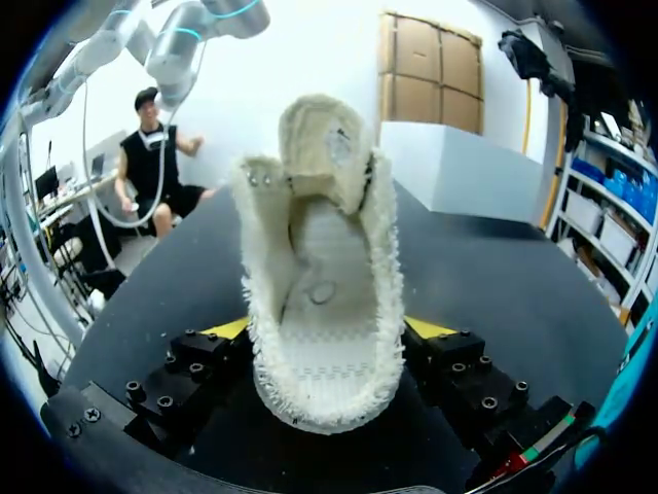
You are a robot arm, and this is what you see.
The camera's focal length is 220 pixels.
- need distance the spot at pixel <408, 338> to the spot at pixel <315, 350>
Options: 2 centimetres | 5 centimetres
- 5 centimetres
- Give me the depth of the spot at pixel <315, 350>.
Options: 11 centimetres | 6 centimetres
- 11 centimetres
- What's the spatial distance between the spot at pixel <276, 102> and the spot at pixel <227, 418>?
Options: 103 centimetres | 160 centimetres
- 160 centimetres
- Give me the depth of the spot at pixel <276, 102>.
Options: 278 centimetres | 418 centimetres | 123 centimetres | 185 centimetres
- 123 centimetres
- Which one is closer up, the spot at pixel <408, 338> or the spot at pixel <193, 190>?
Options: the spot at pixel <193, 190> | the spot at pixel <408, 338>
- the spot at pixel <408, 338>
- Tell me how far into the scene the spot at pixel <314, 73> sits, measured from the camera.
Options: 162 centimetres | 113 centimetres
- 113 centimetres
